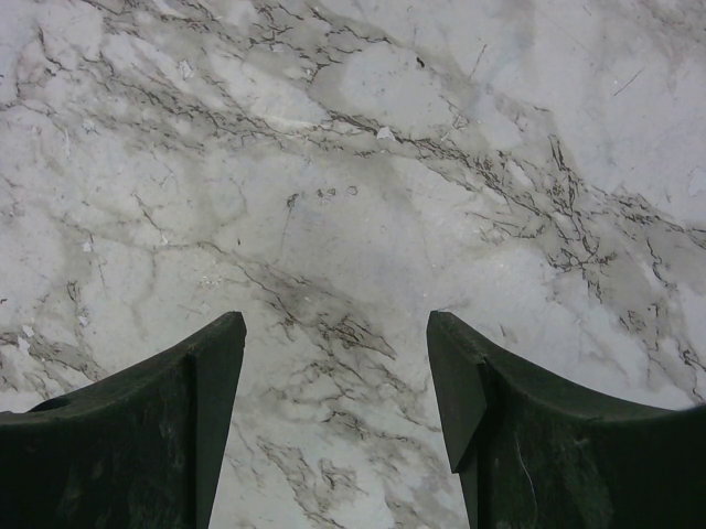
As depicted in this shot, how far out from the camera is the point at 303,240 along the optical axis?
25.7 cm

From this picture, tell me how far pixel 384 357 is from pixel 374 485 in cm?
8.2

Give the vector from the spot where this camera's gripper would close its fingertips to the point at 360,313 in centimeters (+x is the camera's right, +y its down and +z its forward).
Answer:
(1.0, 1.0, 10.9)

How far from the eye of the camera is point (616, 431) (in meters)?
0.05

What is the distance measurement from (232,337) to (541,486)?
99 mm

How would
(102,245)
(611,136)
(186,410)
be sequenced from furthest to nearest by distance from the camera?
(102,245)
(611,136)
(186,410)

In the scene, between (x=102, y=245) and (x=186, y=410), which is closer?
(x=186, y=410)

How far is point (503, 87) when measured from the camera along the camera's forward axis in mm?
242

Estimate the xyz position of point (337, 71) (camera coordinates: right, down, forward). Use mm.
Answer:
(-10, -112, 247)

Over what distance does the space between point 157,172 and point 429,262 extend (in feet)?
0.56

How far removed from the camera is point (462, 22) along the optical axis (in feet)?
0.79

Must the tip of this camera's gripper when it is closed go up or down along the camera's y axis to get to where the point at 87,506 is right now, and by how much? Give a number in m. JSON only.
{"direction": "down", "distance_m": 0.017}

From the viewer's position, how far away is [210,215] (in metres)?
0.26

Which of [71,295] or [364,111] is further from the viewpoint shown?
[71,295]

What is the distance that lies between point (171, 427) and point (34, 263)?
0.807 feet

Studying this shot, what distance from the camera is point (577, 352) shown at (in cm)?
25.2

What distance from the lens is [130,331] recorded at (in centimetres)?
26.9

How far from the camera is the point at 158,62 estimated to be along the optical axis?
253mm

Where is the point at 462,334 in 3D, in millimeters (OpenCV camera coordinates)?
(29, 18, 118)

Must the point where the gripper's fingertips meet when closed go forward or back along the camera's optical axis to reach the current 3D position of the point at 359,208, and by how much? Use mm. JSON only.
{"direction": "forward", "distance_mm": 104}

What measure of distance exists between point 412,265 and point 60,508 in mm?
211

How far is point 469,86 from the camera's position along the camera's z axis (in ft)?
0.80

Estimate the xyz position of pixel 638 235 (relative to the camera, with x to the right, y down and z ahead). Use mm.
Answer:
(161, -18, 244)

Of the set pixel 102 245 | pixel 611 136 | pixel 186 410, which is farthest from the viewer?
pixel 102 245

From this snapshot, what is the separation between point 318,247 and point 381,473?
5.67 inches

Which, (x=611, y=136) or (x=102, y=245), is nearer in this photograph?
(x=611, y=136)

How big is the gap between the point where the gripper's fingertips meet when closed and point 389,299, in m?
0.11
